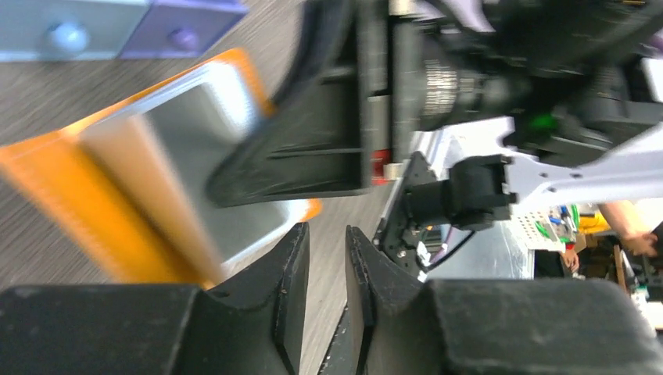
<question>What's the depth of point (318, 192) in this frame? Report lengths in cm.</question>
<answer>17.8 cm</answer>
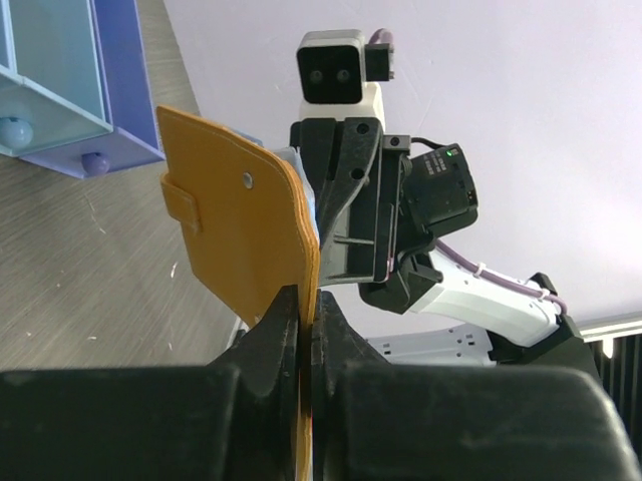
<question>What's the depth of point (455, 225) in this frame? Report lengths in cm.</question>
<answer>37.0 cm</answer>
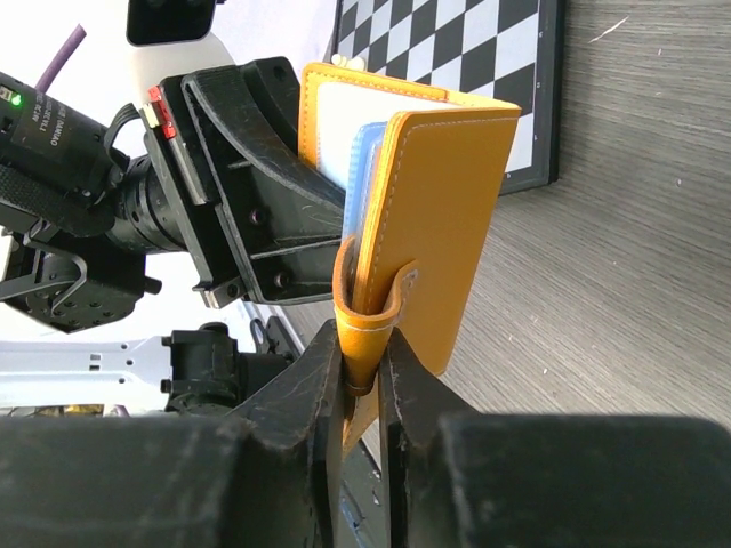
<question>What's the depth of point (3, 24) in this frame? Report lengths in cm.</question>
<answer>55.8 cm</answer>
